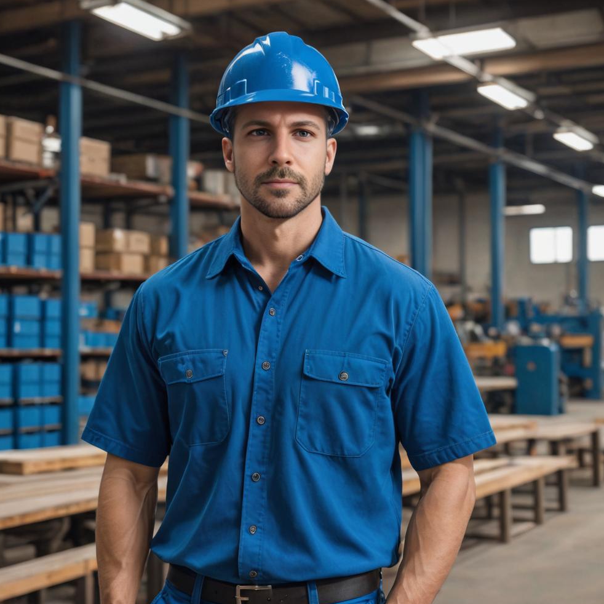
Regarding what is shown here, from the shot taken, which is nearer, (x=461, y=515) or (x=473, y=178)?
(x=461, y=515)

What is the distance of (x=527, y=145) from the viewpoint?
1829 centimetres

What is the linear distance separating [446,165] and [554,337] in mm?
7236

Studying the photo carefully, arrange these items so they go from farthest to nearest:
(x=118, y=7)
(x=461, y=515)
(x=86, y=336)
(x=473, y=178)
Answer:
(x=473, y=178) > (x=86, y=336) > (x=118, y=7) > (x=461, y=515)

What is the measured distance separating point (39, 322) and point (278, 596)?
328 inches

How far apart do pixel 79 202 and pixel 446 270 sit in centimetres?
1739

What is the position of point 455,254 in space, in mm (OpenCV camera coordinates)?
(4351, -1334, 25790)

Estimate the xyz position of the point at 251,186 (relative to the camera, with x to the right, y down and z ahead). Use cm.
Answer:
(-10, -22, 174)

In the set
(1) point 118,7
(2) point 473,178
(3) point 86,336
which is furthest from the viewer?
(2) point 473,178

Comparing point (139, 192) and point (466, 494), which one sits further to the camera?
point (139, 192)

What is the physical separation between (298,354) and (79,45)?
9146 mm

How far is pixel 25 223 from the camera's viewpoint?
10.00 metres

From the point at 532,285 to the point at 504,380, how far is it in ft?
45.7

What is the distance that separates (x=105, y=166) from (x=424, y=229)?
5.64 meters

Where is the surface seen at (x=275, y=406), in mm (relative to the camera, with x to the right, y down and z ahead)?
(-49, 193, 1668)

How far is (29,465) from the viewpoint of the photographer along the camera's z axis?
5203mm

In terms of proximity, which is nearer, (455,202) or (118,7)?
(118,7)

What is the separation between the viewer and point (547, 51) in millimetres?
11831

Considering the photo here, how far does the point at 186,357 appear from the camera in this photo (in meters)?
1.72

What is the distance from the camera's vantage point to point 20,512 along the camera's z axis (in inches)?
156

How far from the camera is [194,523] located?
1.71 m

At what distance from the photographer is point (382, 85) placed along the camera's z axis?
12898 mm

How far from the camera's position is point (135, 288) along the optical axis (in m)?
11.5
